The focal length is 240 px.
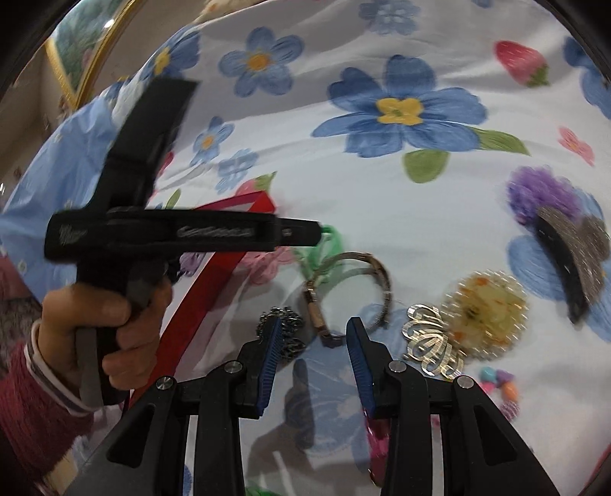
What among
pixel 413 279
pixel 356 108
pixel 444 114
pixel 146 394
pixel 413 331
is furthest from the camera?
pixel 356 108

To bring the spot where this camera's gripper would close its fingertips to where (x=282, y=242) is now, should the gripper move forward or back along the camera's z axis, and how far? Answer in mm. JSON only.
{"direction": "forward", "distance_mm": 25}

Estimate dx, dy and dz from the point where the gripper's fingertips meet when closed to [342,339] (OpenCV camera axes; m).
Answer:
(0.020, 0.014, 0.018)

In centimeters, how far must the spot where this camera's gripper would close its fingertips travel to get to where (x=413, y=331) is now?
6.3

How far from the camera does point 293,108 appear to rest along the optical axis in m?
0.391

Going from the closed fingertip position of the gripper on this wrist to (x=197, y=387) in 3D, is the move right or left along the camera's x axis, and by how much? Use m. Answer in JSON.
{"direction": "left", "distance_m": 0.042}

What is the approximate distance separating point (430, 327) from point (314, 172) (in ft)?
0.752

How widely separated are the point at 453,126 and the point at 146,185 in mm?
349

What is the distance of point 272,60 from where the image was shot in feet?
1.080

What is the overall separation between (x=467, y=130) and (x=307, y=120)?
10.73 inches

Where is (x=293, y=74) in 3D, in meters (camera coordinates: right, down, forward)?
(-0.031, -0.354, 0.342)

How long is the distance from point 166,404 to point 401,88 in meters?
0.468

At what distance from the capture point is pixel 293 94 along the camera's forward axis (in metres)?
0.370

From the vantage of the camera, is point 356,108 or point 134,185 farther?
point 356,108

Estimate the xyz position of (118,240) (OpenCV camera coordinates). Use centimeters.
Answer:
(-7.8, -0.8, 7.2)

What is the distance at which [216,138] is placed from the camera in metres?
0.461

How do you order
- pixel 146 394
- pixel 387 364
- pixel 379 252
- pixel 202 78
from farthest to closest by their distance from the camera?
1. pixel 202 78
2. pixel 379 252
3. pixel 387 364
4. pixel 146 394

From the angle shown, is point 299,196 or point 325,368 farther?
point 299,196

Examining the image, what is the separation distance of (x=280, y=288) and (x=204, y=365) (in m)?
0.095

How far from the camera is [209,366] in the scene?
0.170 m

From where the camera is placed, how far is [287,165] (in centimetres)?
32.2

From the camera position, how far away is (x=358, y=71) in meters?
0.310

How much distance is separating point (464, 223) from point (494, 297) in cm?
8.7

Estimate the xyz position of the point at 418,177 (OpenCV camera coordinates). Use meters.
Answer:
(0.109, -0.085, 0.208)

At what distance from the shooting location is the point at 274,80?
1.168 feet

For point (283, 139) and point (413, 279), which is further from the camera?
point (283, 139)

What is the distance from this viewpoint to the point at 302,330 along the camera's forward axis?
163 millimetres
